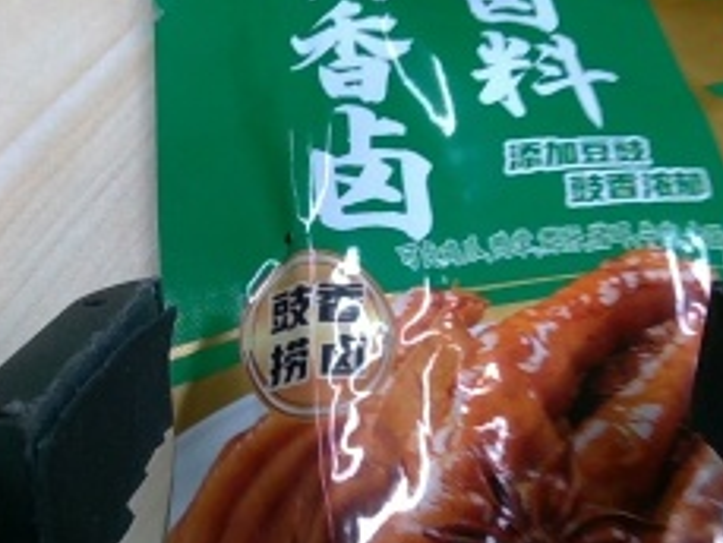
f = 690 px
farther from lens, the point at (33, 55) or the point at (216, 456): The point at (33, 55).
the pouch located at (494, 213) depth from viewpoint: 119 millimeters.
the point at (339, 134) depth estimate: 122 millimeters.
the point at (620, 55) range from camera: 138 millimeters.
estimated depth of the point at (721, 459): 87 millimeters.
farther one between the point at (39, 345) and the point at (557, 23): The point at (557, 23).
